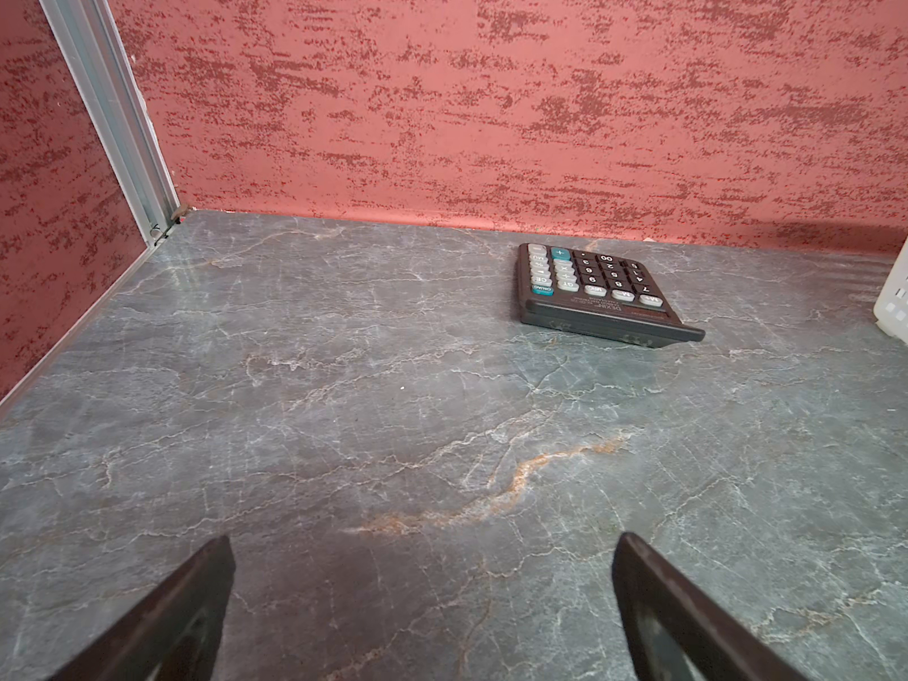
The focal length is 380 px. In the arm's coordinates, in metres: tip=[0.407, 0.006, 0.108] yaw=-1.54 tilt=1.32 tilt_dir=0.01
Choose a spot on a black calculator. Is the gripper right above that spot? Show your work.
Black calculator: at (594, 294)
Going straight down, the gripper lands at: (403, 660)
Error right in the image ≈ 0.146 m
Error up in the image ≈ 0.214 m
Image right, in the arm's axes = (cos(yaw), sin(yaw)) = (cos(-1.54), sin(-1.54)) = (0.031, -1.000)
Image up, in the arm's axes = (-sin(yaw), cos(yaw)) = (1.000, 0.031)
Move = error right · image right + error up · image up = 0.146 · (0.031, -1.000) + 0.214 · (1.000, 0.031) = (0.219, -0.139) m
New position = tip + move = (0.407, 0.006) + (0.219, -0.139) = (0.626, -0.133) m
Length of the move = √(0.219² + (-0.139)²) = 0.259 m
Lined up (within 0.02 m)? 0.259 ≥ 0.02, so no
